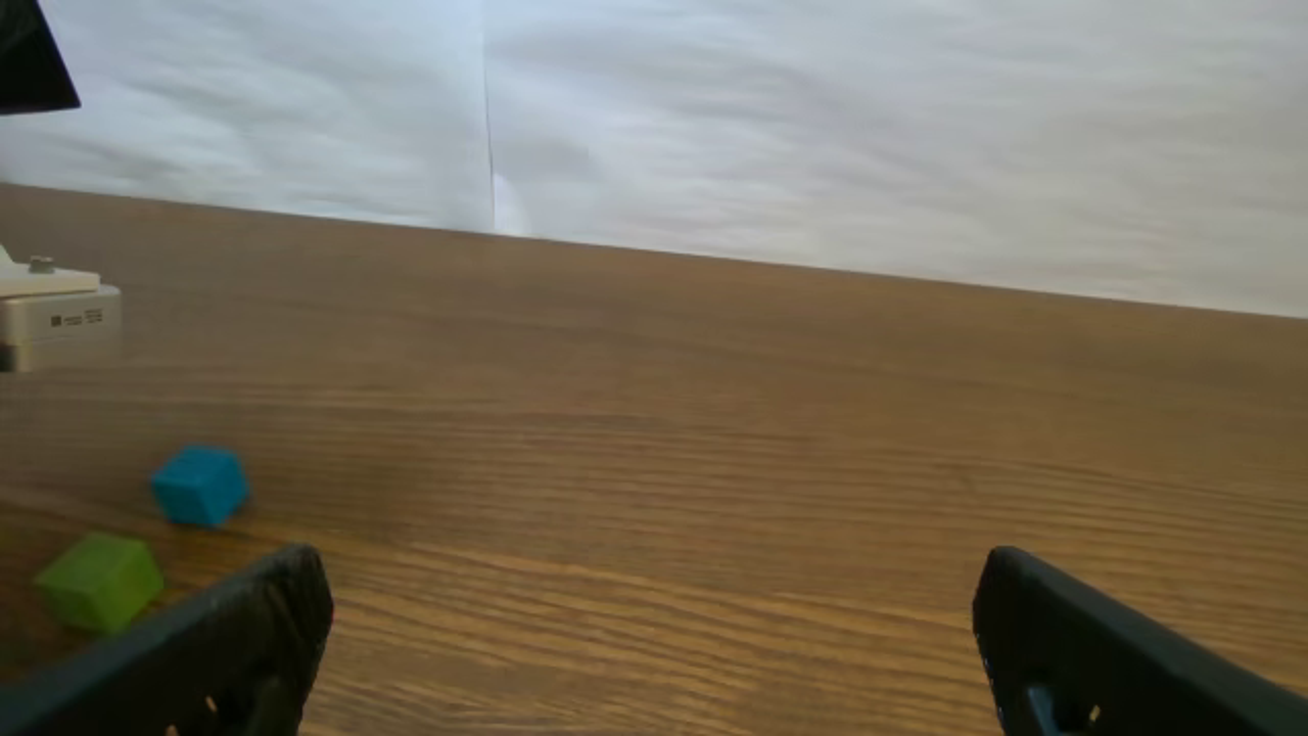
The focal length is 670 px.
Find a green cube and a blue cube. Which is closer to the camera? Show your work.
Green cube: at (101, 579), depth ≈ 26.0 cm
Blue cube: at (199, 485), depth ≈ 31.2 cm
Depths: 26.0 < 31.2
Answer: green cube
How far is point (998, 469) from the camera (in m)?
0.39
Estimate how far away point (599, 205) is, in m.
0.62
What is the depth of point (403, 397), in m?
0.42
